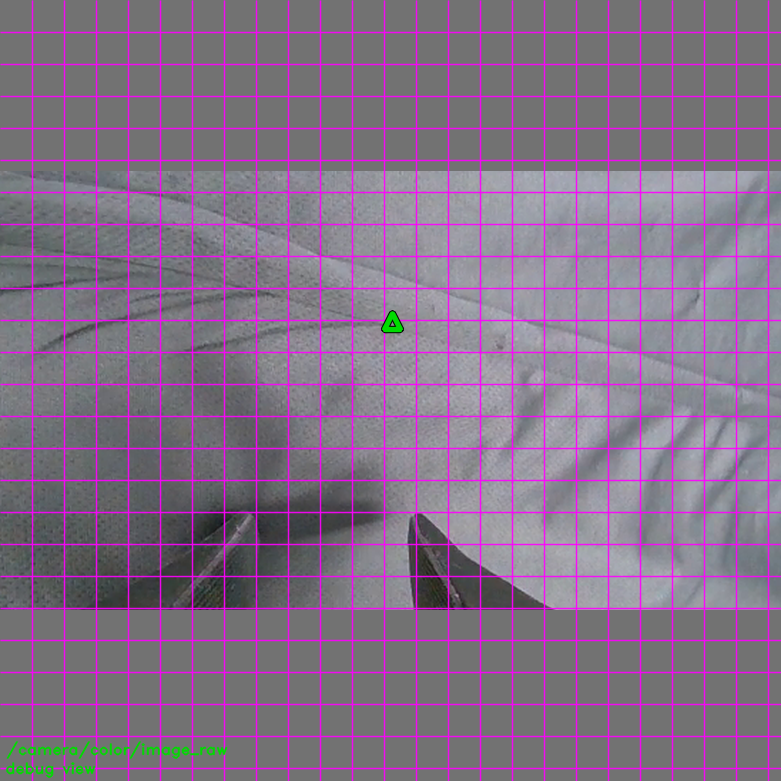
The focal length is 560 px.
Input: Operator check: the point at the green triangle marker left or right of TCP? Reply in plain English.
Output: Right, as far as I can tell.
